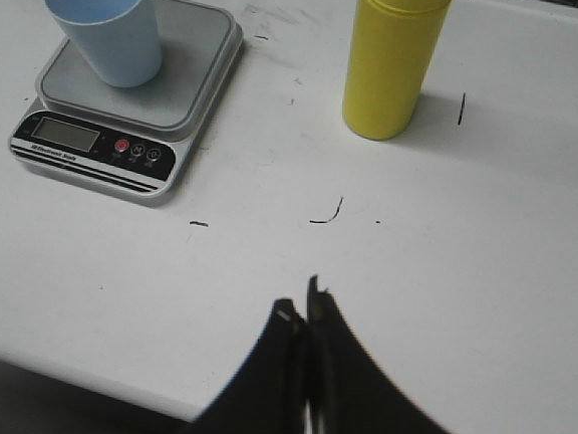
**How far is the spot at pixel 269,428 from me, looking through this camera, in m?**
approx. 0.066 m

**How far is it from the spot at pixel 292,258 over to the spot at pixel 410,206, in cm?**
approx. 11.0 cm

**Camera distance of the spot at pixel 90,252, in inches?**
approx. 15.7 in

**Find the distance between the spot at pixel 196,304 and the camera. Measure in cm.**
approx. 38.1 cm

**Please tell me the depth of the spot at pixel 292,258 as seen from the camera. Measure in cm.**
approx. 39.7 cm

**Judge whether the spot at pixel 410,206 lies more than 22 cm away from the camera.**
yes

